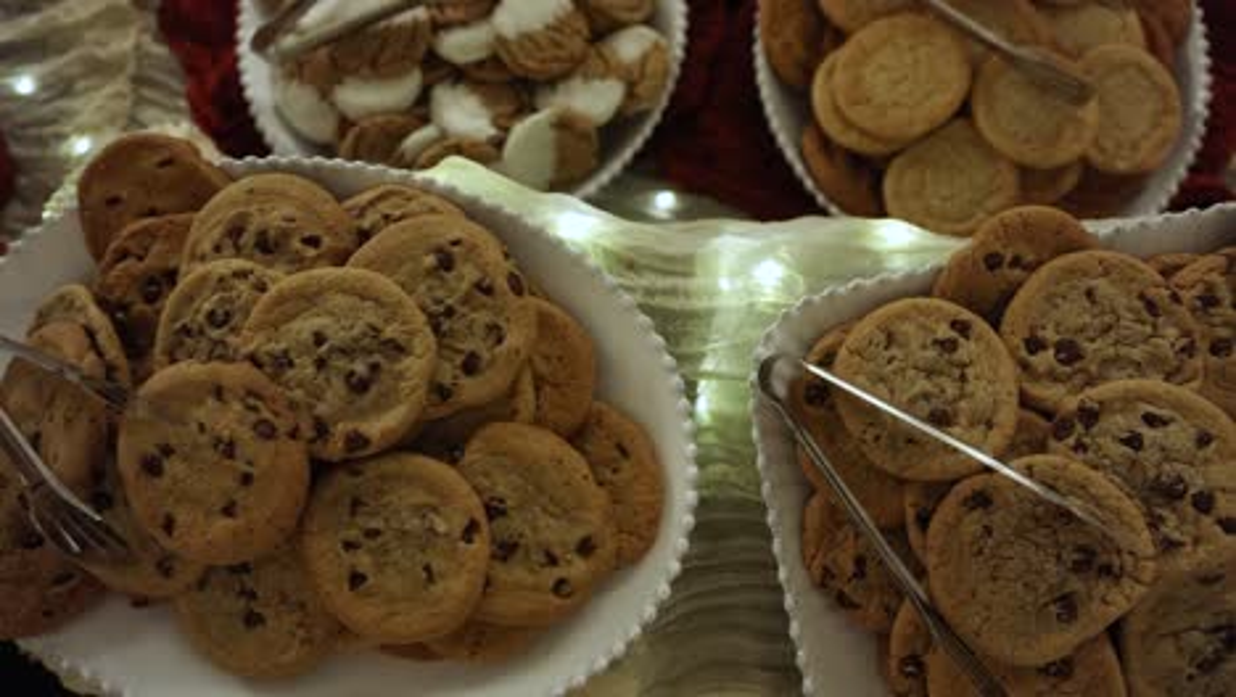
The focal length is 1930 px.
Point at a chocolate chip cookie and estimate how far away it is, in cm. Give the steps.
Location: (1036, 561)
Edge pixels: (930, 579), (1150, 542)
Apparent size = √((1150 − 930)² + (579 − 542)²) = 223 px
Actual size ≈ 7.4 cm
Distance from the camera = focal length × actual size / apparent size = 1930 × 7.4 / 223 = 64.0 cm
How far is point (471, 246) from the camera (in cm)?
67.3
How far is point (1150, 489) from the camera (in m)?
0.644
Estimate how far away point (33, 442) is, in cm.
65.2
